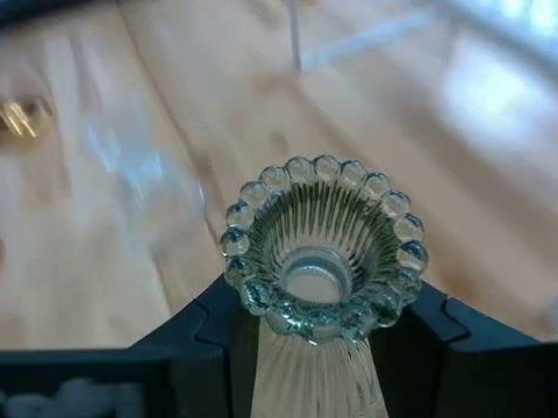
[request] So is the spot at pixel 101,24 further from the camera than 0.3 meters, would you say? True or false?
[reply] True.
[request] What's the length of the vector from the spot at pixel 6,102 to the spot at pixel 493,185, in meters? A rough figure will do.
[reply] Roughly 0.44 meters in a straight line.
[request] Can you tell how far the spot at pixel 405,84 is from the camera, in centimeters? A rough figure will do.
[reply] The spot at pixel 405,84 sits about 35 centimeters away.
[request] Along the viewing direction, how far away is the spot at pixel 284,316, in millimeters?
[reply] Approximately 74 millimeters.
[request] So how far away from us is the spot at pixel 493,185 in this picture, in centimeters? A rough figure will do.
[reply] I'd say 27 centimeters.
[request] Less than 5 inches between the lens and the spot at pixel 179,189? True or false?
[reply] False.
